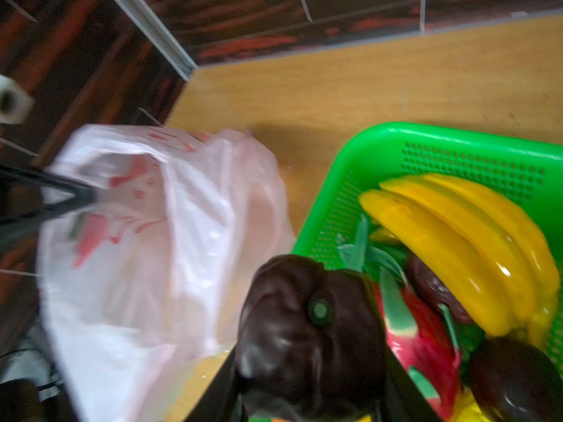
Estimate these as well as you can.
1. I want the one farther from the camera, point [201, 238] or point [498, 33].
Point [498, 33].
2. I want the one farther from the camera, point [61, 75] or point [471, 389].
Point [61, 75].
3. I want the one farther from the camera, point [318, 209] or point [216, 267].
Point [318, 209].
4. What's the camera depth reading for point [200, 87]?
~697 mm.
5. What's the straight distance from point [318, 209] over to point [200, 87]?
~604 mm.
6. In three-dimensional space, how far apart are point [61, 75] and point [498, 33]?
~873 mm.
